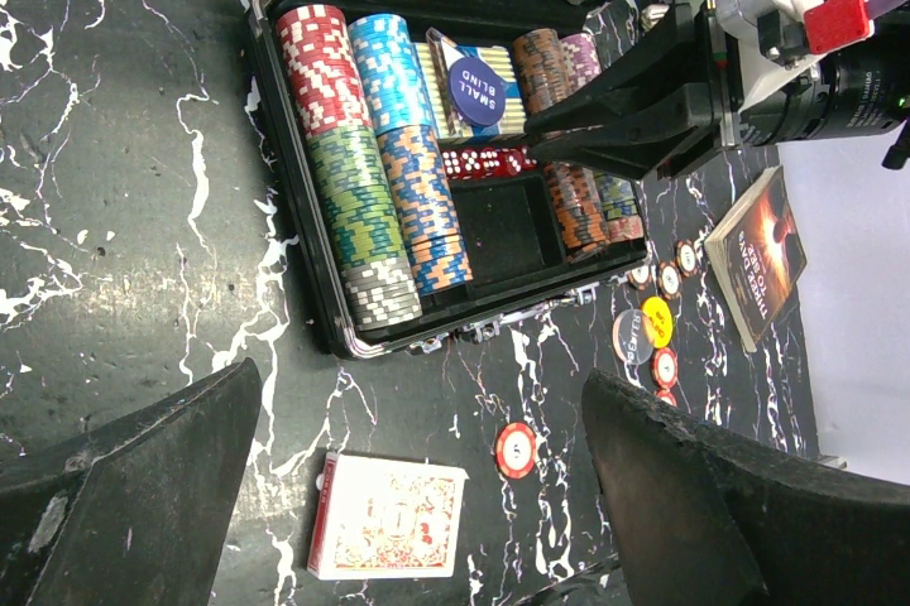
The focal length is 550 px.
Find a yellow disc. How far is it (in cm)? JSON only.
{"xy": [656, 308], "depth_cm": 52.1}
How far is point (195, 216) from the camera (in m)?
0.288
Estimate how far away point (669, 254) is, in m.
0.549
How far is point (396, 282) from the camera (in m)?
0.297
